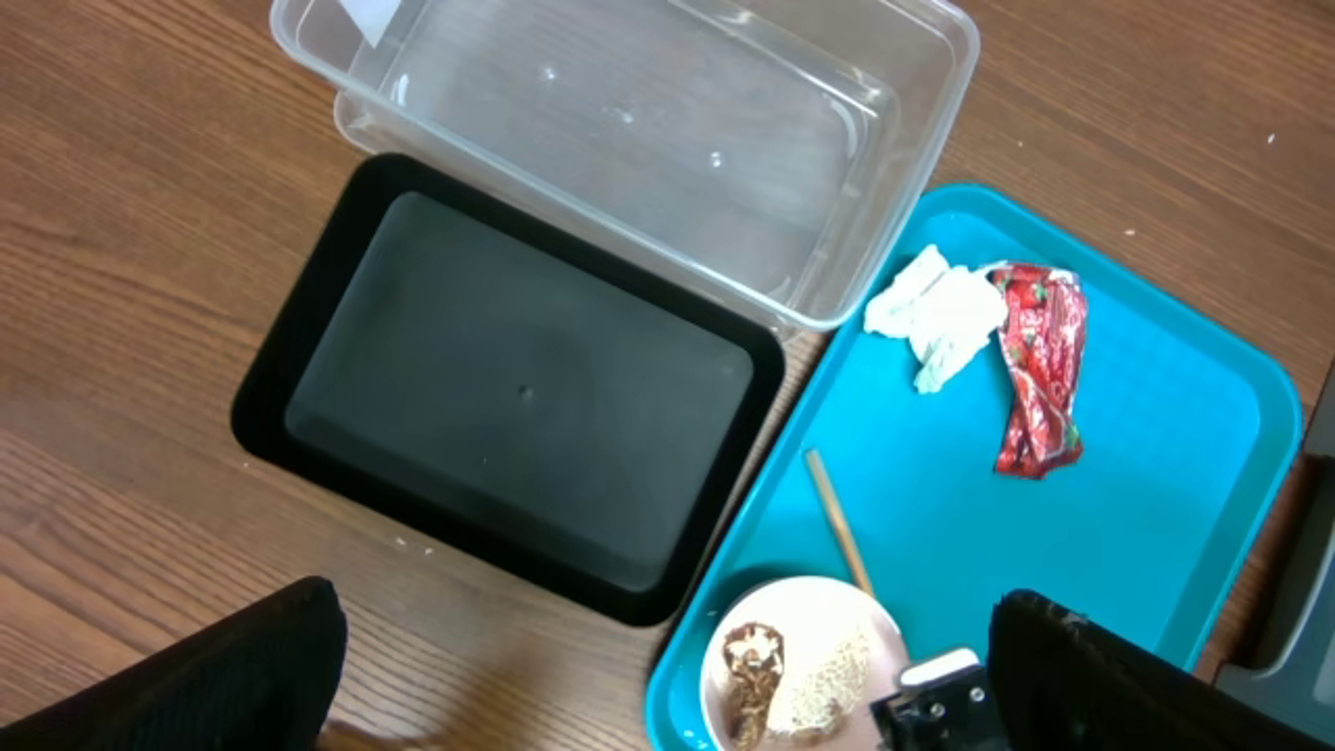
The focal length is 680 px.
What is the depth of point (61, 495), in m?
0.389
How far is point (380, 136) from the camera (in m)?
0.409
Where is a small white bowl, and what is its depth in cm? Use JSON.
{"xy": [795, 603], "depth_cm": 40.0}
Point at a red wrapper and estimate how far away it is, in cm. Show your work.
Position in the image: (1046, 299)
Endpoints: (1037, 267), (1044, 473)
Size in pixels = sqrt((1044 - 1037)**2 + (473 - 267)**2) = 206 px
Physical size ~ 13.0 cm
Distance = focal length * physical size / size in pixels = 680 * 13.0 / 206 = 42.9 cm
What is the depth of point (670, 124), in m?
0.432
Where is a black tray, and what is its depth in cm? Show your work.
Position in the image: (503, 386)
Endpoints: (294, 288), (729, 491)
Size in pixels = sqrt((729 - 294)**2 + (491 - 288)**2) = 480 px
Physical size ~ 28.1 cm
Distance = focal length * physical size / size in pixels = 680 * 28.1 / 480 = 39.8 cm
